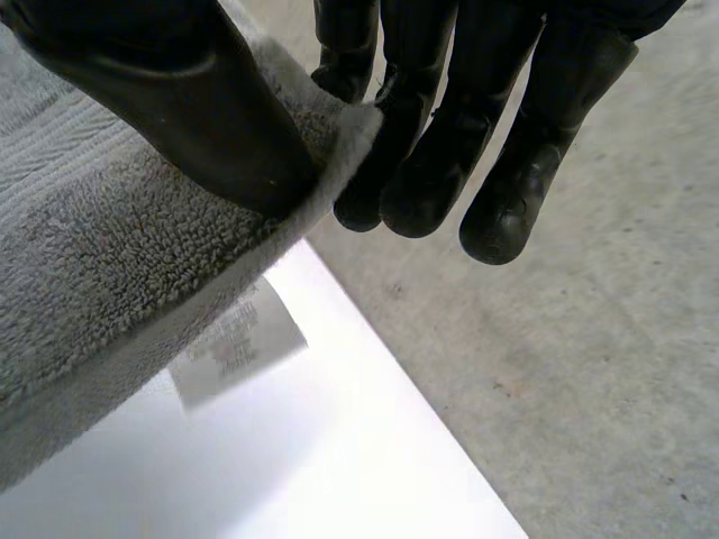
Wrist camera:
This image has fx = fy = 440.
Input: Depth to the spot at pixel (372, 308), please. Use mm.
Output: 717 mm
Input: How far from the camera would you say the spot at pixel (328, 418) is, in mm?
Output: 515 mm
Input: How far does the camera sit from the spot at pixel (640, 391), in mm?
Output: 557 mm
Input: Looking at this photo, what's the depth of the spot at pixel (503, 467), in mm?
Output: 649 mm
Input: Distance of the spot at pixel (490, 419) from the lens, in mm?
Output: 649 mm
